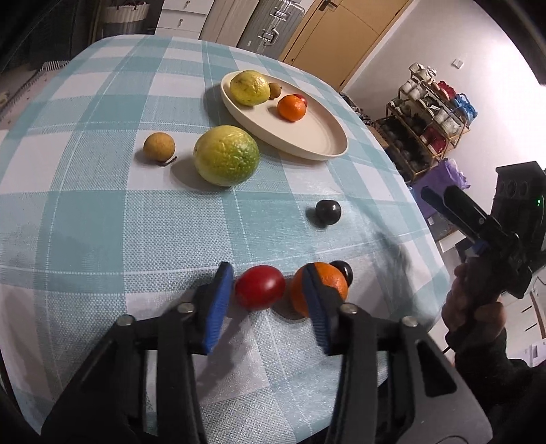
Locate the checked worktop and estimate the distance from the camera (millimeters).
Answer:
(102, 222), 132 millimeters

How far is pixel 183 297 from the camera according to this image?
137 millimetres

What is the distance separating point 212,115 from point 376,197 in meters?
0.306

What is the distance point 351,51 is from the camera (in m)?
2.063

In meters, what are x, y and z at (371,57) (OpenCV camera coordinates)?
(1.500, -2.270, 2.114)

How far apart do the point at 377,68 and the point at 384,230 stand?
120.15 inches

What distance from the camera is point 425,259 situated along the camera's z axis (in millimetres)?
335

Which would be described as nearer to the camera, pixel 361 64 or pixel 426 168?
pixel 426 168

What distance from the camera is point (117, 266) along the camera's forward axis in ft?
0.405

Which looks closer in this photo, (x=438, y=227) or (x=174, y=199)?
(x=174, y=199)

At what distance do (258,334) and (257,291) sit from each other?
4.4 centimetres

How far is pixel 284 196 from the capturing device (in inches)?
9.33

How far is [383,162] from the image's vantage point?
0.472 meters

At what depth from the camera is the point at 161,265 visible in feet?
0.463

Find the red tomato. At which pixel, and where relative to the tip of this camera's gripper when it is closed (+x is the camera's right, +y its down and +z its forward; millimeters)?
[260,288], offset (-4, 14, 4)

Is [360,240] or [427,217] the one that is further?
[427,217]

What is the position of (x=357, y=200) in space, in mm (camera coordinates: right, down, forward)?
(140, -23, 307)

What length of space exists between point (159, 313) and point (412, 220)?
48.2 cm

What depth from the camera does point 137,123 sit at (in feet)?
0.646

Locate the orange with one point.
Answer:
(329, 283)
